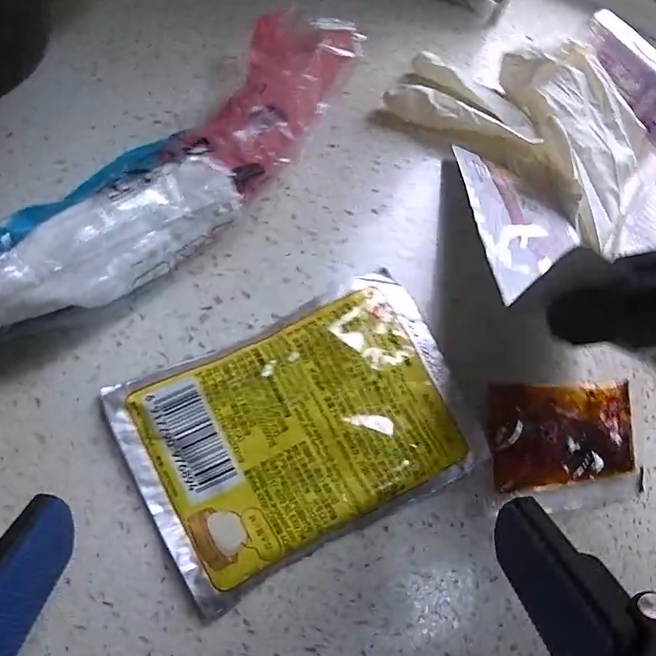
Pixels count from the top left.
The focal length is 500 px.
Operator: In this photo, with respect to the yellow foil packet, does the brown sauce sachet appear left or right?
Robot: right
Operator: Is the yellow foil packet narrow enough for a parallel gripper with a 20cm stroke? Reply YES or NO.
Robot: YES
